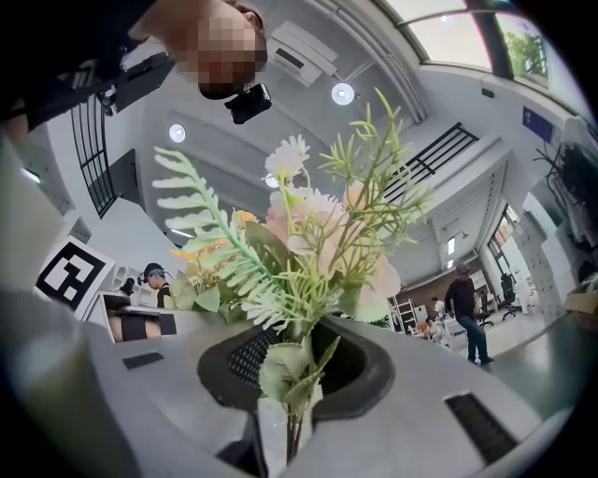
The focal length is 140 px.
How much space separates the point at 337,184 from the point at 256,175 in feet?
9.675

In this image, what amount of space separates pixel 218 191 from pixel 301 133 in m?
3.832

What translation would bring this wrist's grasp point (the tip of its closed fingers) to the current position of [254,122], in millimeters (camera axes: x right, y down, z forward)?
(-1326, -3665, 3320)

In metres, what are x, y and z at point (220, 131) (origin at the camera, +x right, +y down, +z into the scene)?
(-2.458, -3.470, 3.409)

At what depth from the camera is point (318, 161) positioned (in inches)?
181.93

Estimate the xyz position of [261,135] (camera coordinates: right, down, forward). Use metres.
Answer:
(-1.187, -3.362, 3.779)

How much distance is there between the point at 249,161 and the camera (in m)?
4.402

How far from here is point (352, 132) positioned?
3.661 metres

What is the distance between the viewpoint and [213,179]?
4675mm

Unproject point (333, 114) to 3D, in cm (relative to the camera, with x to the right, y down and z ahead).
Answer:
(101.0, -375.6, 325.8)

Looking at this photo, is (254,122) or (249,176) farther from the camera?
(249,176)

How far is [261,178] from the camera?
4.950 meters

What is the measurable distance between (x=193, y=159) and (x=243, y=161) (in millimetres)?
1825

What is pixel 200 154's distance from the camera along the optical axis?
3830 mm

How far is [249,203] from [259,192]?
2.273 feet

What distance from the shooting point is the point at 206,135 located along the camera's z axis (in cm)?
341.6

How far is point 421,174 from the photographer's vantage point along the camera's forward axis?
6.842 ft

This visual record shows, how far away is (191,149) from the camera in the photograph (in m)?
3.598

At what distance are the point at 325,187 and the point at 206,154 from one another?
4.345 m

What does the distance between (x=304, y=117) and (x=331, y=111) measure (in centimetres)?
81.3

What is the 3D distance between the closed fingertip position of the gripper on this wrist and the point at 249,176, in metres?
5.673
